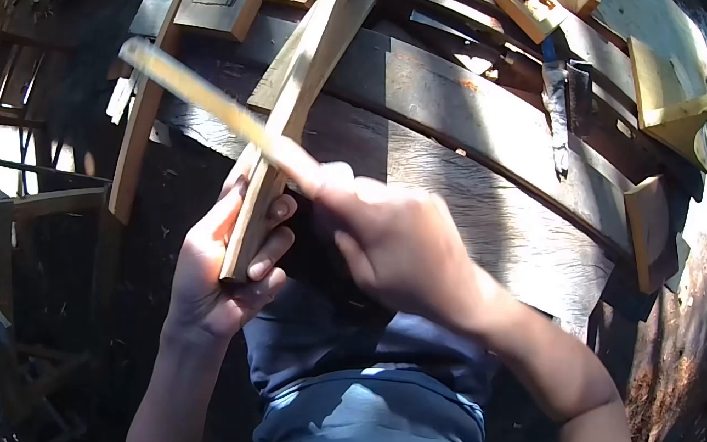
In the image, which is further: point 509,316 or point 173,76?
point 509,316

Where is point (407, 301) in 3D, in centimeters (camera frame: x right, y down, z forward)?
(3.6, 5.1, 21.2)

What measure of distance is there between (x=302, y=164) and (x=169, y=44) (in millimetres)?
298

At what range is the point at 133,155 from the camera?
35.6 centimetres

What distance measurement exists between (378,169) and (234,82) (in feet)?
0.673

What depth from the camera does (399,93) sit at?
13.77 inches

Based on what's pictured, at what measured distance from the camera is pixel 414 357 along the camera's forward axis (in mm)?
387

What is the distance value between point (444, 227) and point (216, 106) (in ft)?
0.579

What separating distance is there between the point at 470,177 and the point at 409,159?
7.1 centimetres

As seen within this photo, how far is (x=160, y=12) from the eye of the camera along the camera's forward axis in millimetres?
364

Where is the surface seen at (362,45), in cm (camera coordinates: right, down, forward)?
(1.8, -20.1, 35.3)

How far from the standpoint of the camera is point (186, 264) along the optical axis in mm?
213

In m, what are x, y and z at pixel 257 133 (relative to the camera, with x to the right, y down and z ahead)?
(-0.064, -0.061, 0.220)

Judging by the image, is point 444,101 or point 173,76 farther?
point 444,101

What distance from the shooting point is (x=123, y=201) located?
36.4cm

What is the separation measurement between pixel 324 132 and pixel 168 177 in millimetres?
974

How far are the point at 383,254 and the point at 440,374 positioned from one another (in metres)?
0.250

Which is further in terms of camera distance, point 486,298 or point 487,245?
point 487,245

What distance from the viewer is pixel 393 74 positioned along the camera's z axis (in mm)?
347

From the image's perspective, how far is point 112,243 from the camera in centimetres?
103.9

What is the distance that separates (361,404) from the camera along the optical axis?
322 mm
